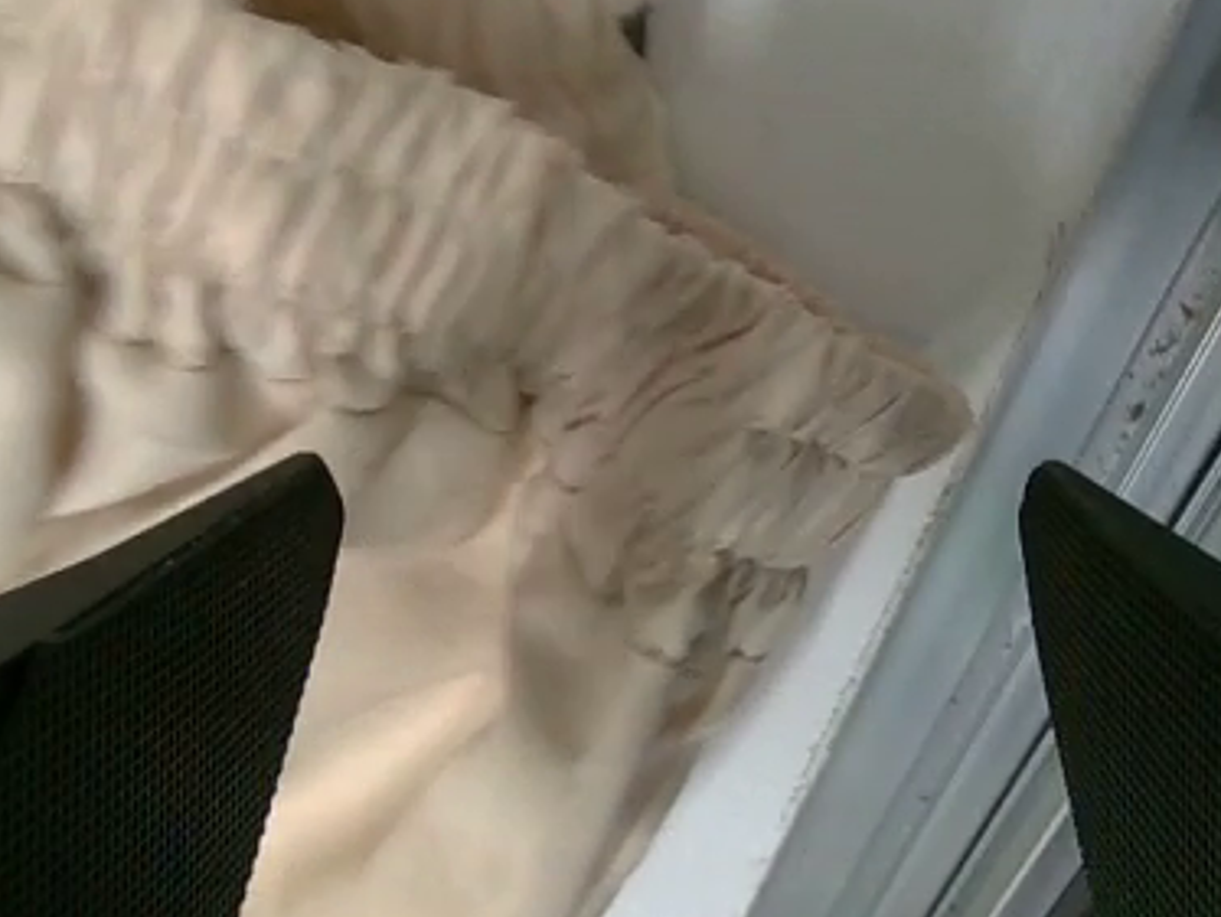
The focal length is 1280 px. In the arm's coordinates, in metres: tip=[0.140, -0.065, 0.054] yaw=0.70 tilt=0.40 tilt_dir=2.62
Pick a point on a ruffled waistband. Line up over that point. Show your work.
Ruffled waistband: pixel (667, 363)
Where the gripper would land: (695, 425)
Offset right in the image ≈ -0.004 m
Offset up in the image ≈ 0.007 m
Image right, in the arm's axes = (cos(yaw), sin(yaw)) = (cos(0.70), sin(0.70)) = (0.765, 0.644)
Image up, in the arm's axes = (-sin(yaw), cos(yaw)) = (-0.644, 0.765)
Move = offset right * image right + offset up * image up = -0.004 * (0.765, 0.644) + 0.007 * (-0.644, 0.765) = (-0.008, 0.003) m
Target = tip + move = (0.140, -0.065) + (-0.008, 0.003) = (0.132, -0.062) m
Distance to move = sqrt((-0.008)^2 + 0.003^2) = 0.009 m
Already lined up (within 0.02 m)? 0.009 < 0.02, so yes
